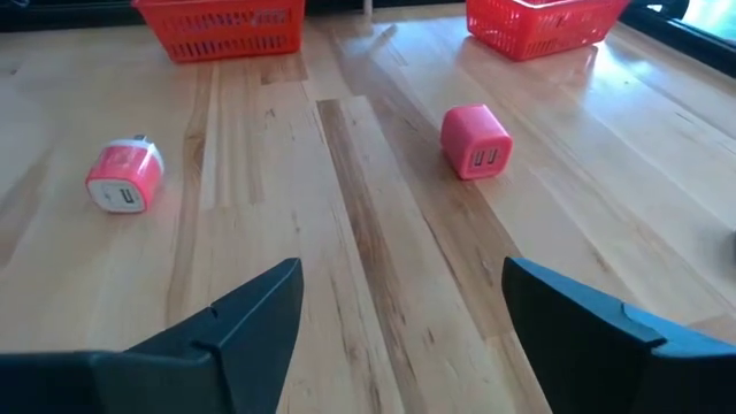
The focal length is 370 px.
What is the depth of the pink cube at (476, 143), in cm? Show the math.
True size ~ 4.9 cm
Edges: (476, 105), (476, 178)
Size in the image = 178 - 105 = 73 px
Depth = focal length * true size / size in the image = 370 * 4.9 / 73 = 24.8 cm
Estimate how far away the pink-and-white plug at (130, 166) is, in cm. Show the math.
True size ~ 4.9 cm
Edges: (108, 212), (145, 138)
Size in the image = sqrt((145 - 108)**2 + (212 - 138)**2) = 83 px
Depth = focal length * true size / size in the image = 370 * 4.9 / 83 = 21.8 cm
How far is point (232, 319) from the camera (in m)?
0.07
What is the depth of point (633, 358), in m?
0.06
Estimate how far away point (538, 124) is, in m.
0.30
